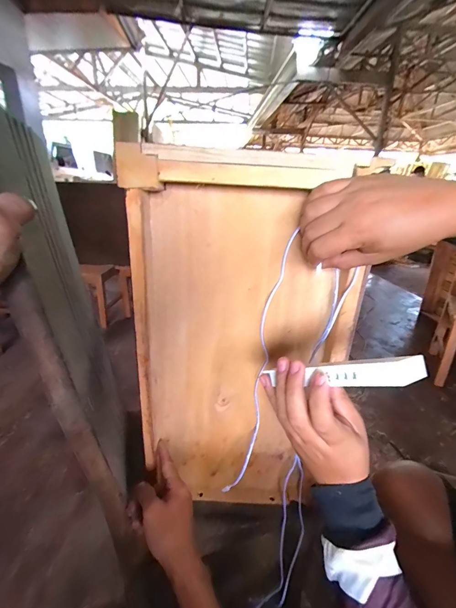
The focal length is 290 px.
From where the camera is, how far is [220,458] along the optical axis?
514mm

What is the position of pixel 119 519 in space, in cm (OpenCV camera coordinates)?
(-16.1, 31.9, 42.4)

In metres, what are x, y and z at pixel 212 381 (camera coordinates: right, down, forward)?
(-0.025, 0.123, 0.455)

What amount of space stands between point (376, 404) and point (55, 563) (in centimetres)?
145.0

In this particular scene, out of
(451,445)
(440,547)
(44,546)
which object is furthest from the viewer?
(451,445)

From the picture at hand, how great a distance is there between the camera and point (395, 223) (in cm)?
27.6

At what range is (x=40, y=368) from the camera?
321 mm

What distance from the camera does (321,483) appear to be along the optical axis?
1.089 ft

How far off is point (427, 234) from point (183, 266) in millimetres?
277

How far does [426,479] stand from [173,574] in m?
0.461

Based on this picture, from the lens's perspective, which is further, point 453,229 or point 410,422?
point 410,422

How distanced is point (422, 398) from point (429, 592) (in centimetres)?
130.5

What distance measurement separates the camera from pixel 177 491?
413 mm

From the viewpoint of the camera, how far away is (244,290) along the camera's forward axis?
396 millimetres

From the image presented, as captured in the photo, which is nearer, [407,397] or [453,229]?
[453,229]

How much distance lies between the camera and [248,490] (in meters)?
0.525

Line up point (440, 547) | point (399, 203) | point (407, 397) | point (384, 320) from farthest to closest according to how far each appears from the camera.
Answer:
point (384, 320) > point (407, 397) > point (440, 547) > point (399, 203)

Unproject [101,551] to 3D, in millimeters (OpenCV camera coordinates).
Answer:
(-367, 718, 830)

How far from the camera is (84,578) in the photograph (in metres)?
0.781

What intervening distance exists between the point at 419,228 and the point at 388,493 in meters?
0.533

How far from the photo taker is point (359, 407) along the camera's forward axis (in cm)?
146.7

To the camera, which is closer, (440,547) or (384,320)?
(440,547)

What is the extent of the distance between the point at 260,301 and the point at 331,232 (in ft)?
0.458
